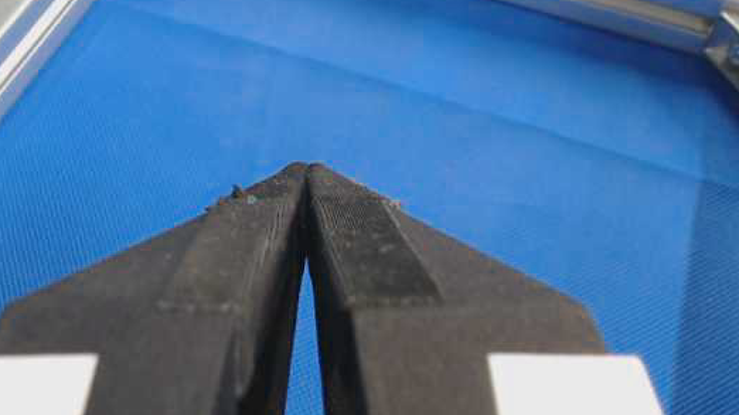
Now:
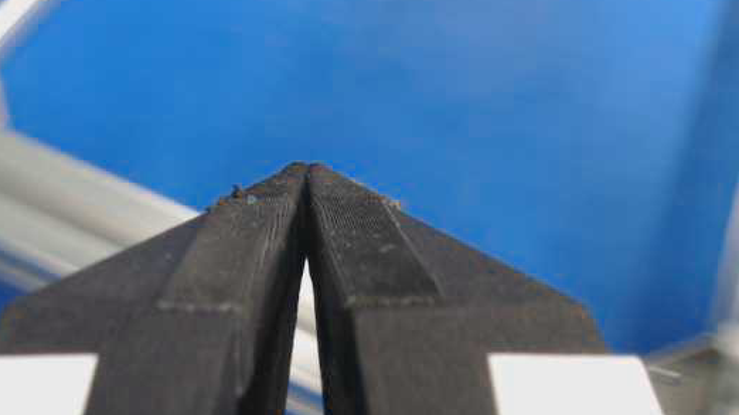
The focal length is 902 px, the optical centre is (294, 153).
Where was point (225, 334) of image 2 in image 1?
on the gripper
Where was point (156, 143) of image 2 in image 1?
out of view
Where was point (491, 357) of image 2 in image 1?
on the gripper
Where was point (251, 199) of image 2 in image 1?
on the gripper
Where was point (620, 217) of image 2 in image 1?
out of view
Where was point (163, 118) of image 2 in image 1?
out of view
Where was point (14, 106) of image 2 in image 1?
out of view
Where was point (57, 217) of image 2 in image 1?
out of view
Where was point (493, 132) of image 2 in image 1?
out of view
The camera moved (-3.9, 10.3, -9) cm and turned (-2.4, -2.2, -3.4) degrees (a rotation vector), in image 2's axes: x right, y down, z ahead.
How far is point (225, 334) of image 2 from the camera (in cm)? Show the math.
Match in image 1: it moves with the camera, so can't triangulate
Depth ≈ 7.3 cm
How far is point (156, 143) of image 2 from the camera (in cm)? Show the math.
Match in image 1: out of view, so can't triangulate
Depth ≈ 28.7 cm
